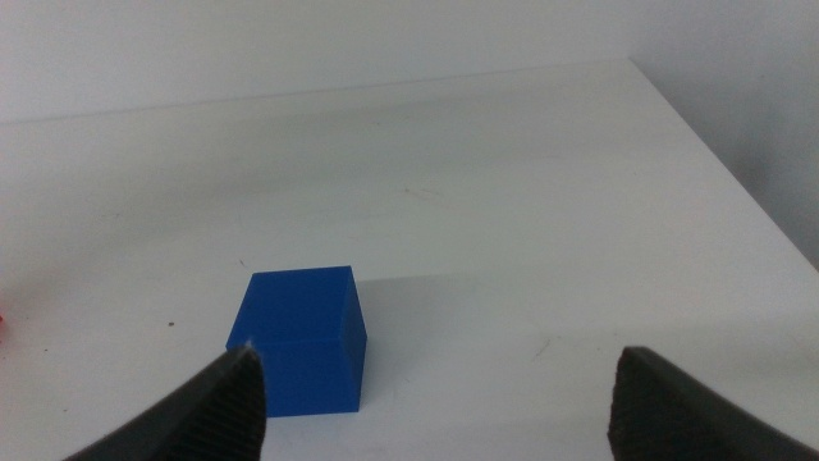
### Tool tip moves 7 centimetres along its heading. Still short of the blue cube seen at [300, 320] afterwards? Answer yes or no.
yes

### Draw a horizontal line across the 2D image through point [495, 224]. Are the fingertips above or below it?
In the 2D image, the fingertips are below point [495, 224].

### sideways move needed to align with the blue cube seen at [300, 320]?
55 millimetres to the left, approximately.

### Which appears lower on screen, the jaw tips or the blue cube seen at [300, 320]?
In the picture, the jaw tips appear lower than the blue cube seen at [300, 320].

